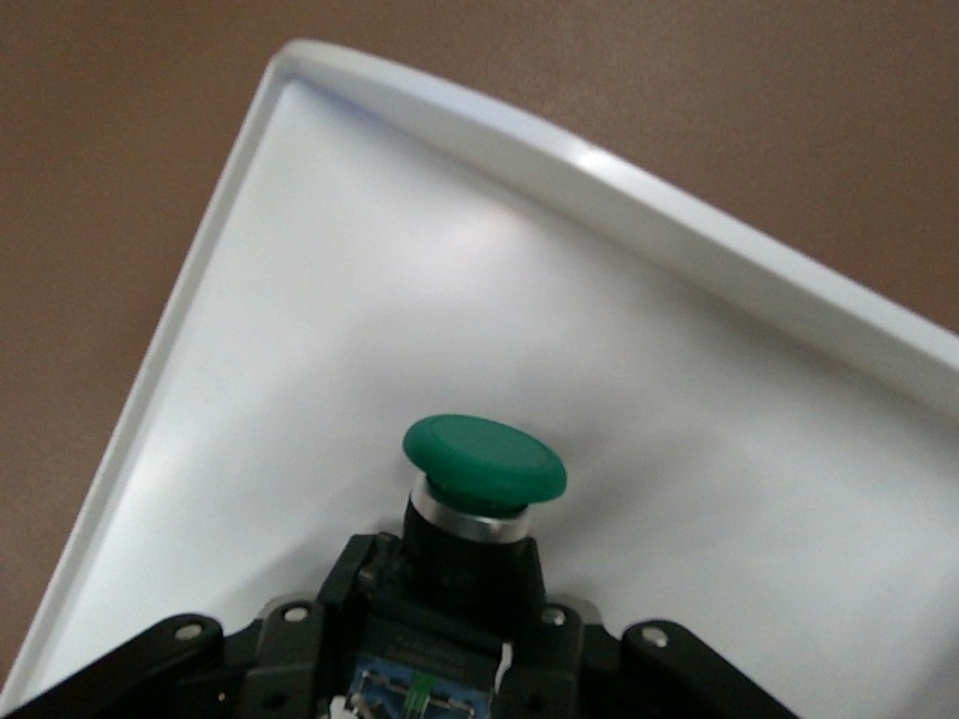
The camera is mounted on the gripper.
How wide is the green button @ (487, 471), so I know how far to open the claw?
approx. 3.6 centimetres

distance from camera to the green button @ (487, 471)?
approx. 12.2 centimetres

